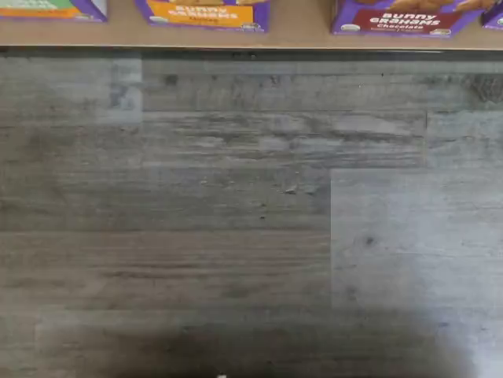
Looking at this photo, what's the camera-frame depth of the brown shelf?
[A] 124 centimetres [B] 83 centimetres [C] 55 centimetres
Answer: [C] 55 centimetres
